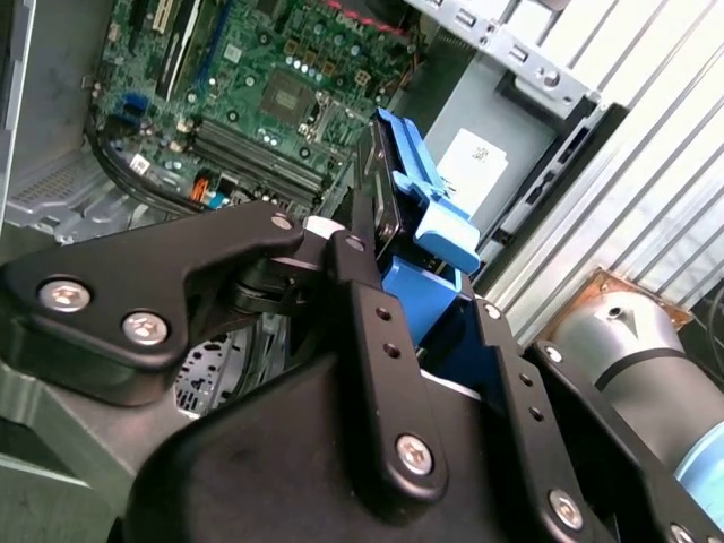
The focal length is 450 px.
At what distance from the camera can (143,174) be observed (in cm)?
37.7

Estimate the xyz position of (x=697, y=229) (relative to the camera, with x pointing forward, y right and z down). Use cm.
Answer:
(51.3, 39.0, -4.6)

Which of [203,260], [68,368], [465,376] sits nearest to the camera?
[68,368]

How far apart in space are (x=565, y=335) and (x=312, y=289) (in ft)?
1.723

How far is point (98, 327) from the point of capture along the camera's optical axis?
0.205 ft

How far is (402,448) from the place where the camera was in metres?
0.064

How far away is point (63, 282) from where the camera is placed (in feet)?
0.216

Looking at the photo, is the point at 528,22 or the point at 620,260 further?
the point at 620,260

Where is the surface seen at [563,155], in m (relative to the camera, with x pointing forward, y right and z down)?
(0.295, 0.135, -0.075)

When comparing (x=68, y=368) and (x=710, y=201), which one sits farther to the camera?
(x=710, y=201)

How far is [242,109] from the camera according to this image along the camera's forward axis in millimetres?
416

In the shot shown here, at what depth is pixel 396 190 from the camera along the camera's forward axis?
0.153 meters

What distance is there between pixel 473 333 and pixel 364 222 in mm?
50

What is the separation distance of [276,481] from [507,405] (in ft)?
0.156

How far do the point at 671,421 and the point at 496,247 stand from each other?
10.95 inches

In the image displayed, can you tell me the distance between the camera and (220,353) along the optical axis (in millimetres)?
494

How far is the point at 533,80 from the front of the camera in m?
0.265

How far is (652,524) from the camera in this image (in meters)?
0.078

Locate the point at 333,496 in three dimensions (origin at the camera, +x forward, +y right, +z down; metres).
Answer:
(0.060, -0.004, 0.031)

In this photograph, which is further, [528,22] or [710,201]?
[710,201]

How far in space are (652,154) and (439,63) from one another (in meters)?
0.278

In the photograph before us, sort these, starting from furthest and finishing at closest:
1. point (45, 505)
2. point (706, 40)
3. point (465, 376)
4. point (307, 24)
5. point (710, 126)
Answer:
point (45, 505) > point (710, 126) > point (706, 40) > point (307, 24) > point (465, 376)

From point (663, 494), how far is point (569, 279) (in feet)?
1.643
